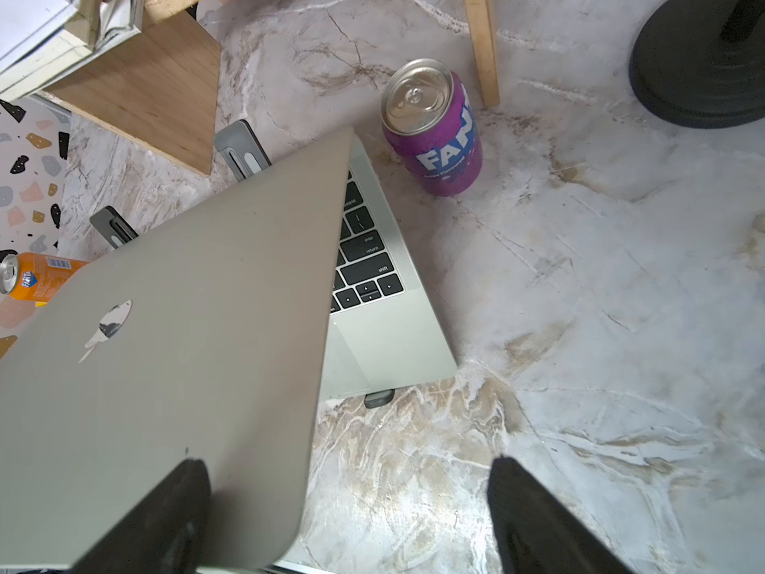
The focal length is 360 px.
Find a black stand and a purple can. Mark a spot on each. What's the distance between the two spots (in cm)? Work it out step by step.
Black stand: pixel (740, 41), depth ≈ 25.0 cm
Purple can: pixel (427, 115), depth ≈ 24.8 cm
Offset in the image plane ≈ 22.7 cm
Depth offset = 25.0 - 24.8 = 0.2 cm
Distance = sqrt(offset in the image plane^2 + depth offset^2) = sqrt(22.7^2 + 0.2^2) = 22.7 cm
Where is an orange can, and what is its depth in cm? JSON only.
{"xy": [32, 274], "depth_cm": 49.8}
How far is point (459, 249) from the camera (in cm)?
34.0
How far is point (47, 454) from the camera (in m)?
0.154
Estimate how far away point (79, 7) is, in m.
0.223
